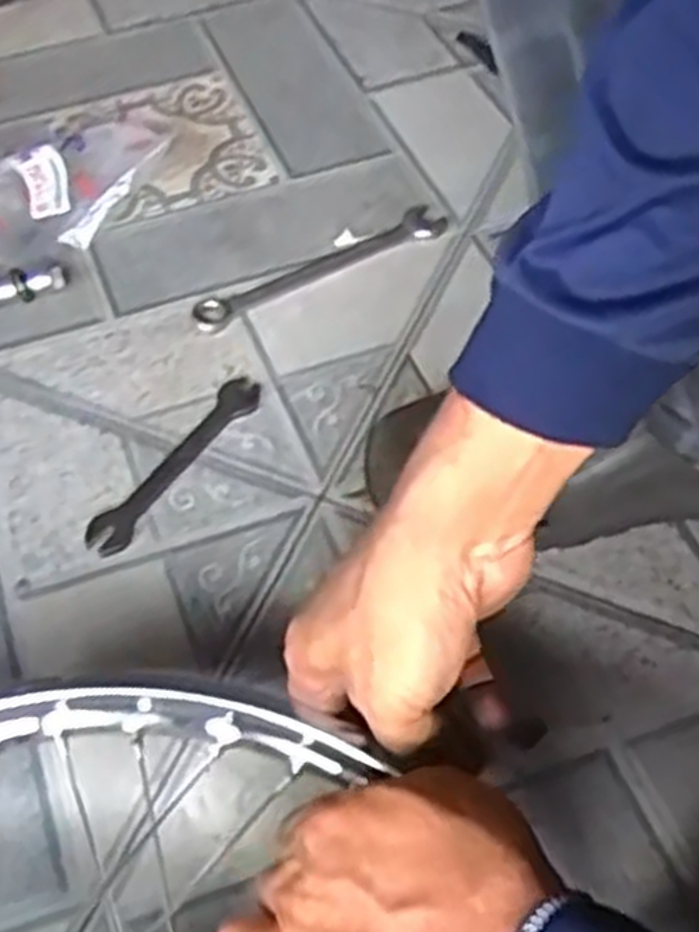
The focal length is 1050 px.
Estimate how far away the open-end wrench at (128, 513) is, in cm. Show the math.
Edge pixels: (256, 381), (93, 550)
Physical span parallel to the image plane ≈ 13.9 cm
Apparent span = sqrt((256 - 93)^2 + (550 - 381)^2) = 235 px
Depth = focal length * physical span / apparent span = 1050 * 13.9 / 235 = 62.1 cm
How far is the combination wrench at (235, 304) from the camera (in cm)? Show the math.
Edge pixels: (195, 322), (443, 216)
Physical span parallel to the image plane ≈ 18.3 cm
Apparent span = sqrt((443 - 195)^2 + (322 - 216)^2) = 270 px
Depth = focal length * physical span / apparent span = 1050 * 18.3 / 270 = 71.2 cm
